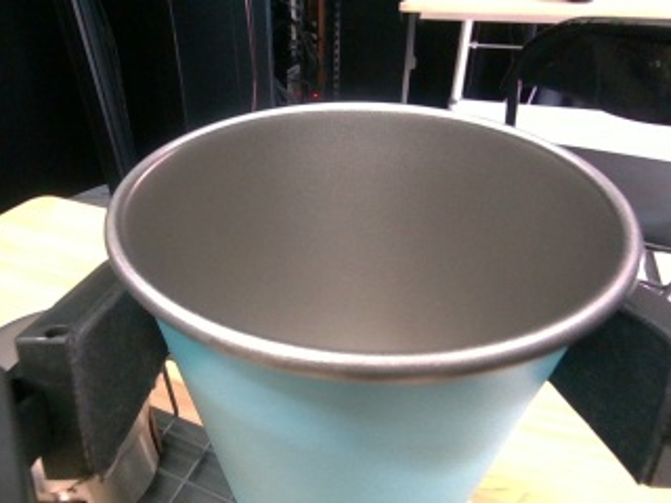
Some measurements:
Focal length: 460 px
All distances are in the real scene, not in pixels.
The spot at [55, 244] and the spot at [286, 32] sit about 168.5 cm from each other.
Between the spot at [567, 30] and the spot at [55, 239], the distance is 81.6 cm.
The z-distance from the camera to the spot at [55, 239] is 49.6 cm.
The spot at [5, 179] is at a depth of 108.3 cm.
